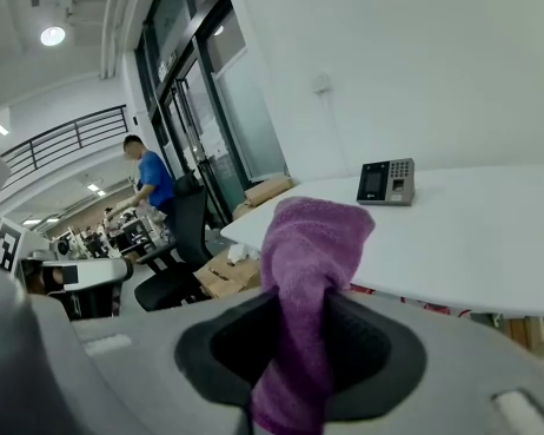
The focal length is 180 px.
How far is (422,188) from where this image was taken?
427mm

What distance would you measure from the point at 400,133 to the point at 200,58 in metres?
2.17

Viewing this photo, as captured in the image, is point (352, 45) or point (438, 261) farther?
point (352, 45)

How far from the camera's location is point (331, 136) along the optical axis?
0.84m

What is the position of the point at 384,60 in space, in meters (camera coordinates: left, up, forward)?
(-0.452, 0.658, 0.491)

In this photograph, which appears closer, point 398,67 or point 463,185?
point 463,185

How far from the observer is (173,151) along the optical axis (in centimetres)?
310.6

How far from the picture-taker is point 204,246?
124.9 centimetres

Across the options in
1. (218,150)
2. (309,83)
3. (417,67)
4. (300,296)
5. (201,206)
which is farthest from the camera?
(218,150)

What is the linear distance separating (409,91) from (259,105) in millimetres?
1285

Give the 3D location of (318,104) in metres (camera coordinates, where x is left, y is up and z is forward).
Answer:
(-0.230, 0.590, 0.799)

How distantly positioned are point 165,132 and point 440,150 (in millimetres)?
4180

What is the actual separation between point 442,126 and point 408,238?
61.4 cm

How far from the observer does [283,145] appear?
1.07 m

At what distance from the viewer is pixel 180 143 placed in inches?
111.55

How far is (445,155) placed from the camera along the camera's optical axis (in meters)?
0.51

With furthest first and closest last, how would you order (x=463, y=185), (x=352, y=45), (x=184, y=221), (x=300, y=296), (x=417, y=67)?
(x=184, y=221), (x=352, y=45), (x=417, y=67), (x=463, y=185), (x=300, y=296)

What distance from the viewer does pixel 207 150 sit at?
2.34 meters

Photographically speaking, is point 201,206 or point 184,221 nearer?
point 201,206

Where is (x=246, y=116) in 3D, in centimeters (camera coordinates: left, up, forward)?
(27.6, 100.3, 162.7)

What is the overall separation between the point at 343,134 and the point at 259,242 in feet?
2.23

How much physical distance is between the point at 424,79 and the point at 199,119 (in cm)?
248.7

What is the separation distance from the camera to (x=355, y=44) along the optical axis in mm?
525
